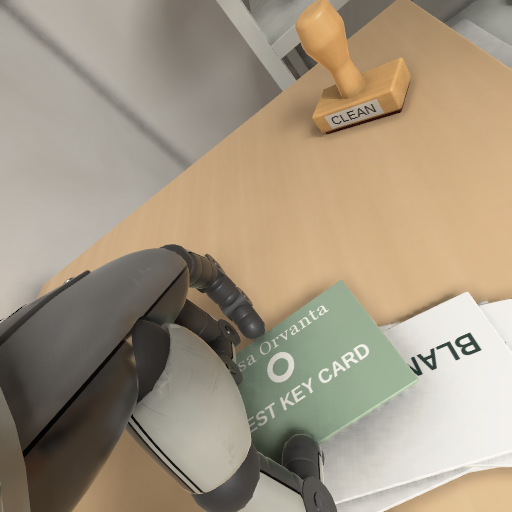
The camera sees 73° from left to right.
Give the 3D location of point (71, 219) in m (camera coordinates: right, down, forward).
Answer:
(-0.359, -0.071, 0.674)

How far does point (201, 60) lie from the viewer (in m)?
0.92

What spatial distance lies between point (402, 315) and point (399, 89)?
0.488 ft

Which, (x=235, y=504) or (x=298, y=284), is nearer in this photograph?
(x=235, y=504)

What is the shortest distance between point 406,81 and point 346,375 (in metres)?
0.20

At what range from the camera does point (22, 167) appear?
64.0 centimetres

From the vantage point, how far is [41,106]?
2.459 ft

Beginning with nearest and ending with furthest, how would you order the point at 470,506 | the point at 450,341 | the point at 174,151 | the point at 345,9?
the point at 470,506 → the point at 450,341 → the point at 345,9 → the point at 174,151

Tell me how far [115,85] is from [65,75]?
12.6 centimetres

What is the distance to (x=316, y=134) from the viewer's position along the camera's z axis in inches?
10.93

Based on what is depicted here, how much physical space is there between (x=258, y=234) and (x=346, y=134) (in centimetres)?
9.7

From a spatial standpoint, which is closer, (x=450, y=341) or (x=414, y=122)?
(x=450, y=341)

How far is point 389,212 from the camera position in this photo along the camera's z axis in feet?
0.63

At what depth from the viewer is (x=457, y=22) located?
2.638ft

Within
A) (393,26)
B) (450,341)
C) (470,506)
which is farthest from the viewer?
(393,26)

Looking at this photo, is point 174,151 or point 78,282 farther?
point 174,151

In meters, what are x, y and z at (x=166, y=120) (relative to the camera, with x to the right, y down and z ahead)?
(-0.266, -0.403, 1.032)

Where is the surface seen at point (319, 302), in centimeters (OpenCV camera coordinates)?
(2.8, 2.1, 15.5)

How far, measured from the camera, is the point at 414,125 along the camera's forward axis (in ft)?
0.70

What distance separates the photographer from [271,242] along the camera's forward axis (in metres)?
0.24

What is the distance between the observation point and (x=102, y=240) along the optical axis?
487mm

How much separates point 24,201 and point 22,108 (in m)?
0.23

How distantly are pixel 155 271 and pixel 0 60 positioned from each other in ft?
2.95
